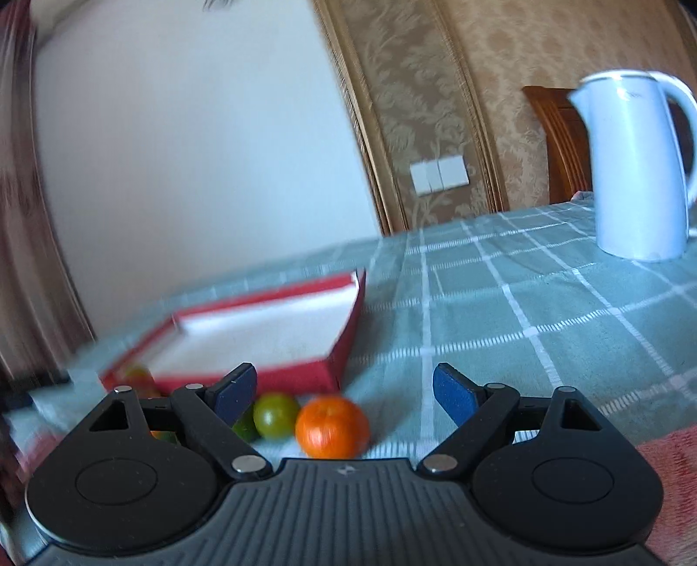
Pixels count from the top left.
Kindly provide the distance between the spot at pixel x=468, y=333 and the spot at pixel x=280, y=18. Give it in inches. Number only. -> 44.0
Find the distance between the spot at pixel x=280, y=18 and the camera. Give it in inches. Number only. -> 30.9
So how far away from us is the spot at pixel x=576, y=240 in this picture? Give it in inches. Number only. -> 15.3
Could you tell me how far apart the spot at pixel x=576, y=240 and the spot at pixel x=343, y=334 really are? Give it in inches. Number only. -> 14.8
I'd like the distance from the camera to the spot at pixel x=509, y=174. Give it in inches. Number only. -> 37.8
